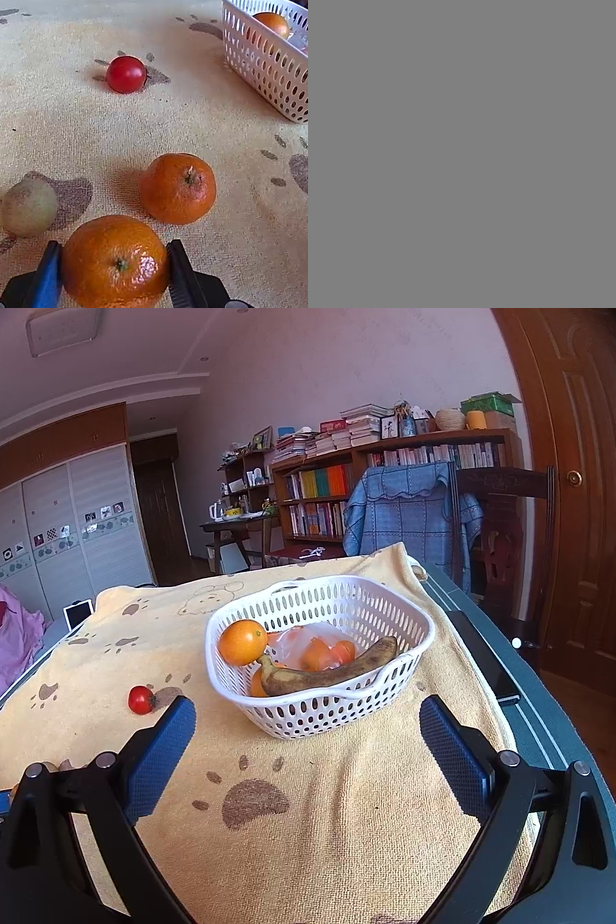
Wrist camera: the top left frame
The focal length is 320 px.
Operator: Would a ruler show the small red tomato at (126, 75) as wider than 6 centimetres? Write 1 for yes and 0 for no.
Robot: 0
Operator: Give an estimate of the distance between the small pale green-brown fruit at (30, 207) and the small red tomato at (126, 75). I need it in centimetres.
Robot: 13.3 centimetres
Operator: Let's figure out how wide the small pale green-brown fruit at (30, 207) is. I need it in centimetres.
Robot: 3.0 centimetres
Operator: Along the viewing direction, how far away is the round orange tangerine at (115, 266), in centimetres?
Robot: 10.2 centimetres
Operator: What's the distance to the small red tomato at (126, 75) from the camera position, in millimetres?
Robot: 232 millimetres
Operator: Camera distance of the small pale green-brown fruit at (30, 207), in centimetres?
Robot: 14.3 centimetres
